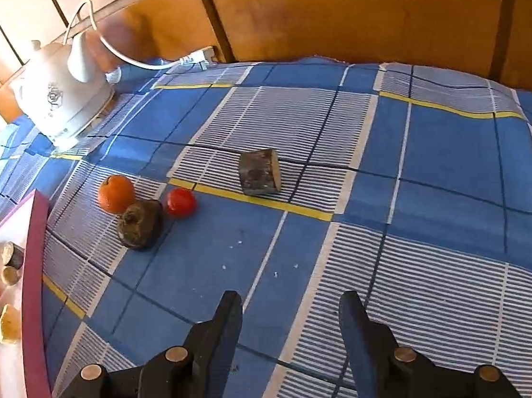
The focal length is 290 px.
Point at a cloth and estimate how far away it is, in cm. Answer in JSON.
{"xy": [493, 225], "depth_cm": 18.3}
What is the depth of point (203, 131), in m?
0.304
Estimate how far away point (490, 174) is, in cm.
20.5
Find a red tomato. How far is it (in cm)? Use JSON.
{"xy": [180, 202], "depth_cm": 23.3}
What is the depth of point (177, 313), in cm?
19.8
